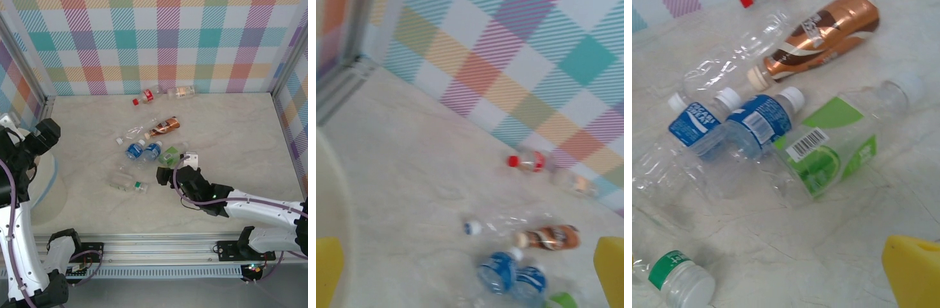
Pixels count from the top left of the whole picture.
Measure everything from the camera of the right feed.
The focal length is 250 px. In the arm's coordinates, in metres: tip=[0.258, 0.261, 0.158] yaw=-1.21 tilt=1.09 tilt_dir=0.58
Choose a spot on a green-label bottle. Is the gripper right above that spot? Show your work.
Green-label bottle: at (832, 150)
Where the gripper would land: (825, 289)
Gap right in the image ≈ 0.030 m
Gap up in the image ≈ 0.093 m
Image right, in the arm's axes = (cos(yaw), sin(yaw)) = (cos(-1.21), sin(-1.21)) = (0.353, -0.936)
Image up, in the arm's axes = (-sin(yaw), cos(yaw)) = (0.936, 0.353)
Move = gap right × image right + gap up × image up = 0.030 × (0.353, -0.936) + 0.093 × (0.936, 0.353) = (0.098, 0.005) m
New position = tip + move = (0.258, 0.261) + (0.098, 0.005) = (0.356, 0.266) m
Distance to move = √(0.098² + 0.005²) = 0.098 m
Lined up (within 0.02 m)? 0.098 ≥ 0.02, so no
